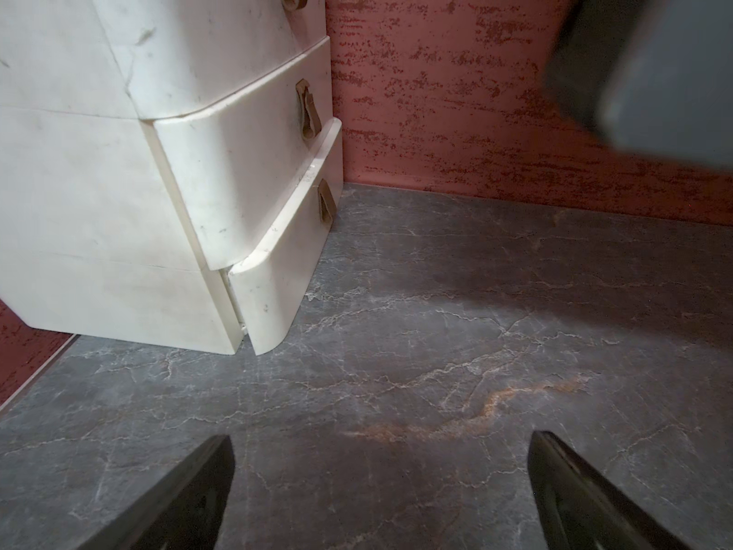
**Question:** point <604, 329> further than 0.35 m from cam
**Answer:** no

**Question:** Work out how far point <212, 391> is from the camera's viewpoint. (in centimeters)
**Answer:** The camera is 21.1 cm from point <212, 391>.

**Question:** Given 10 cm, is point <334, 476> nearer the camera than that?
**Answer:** no

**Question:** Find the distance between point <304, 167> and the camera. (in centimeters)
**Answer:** It's about 26.5 cm away.

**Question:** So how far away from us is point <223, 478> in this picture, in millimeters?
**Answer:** Somewhere near 93 mm.

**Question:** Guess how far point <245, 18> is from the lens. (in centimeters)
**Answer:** It's roughly 16.3 cm from the lens.

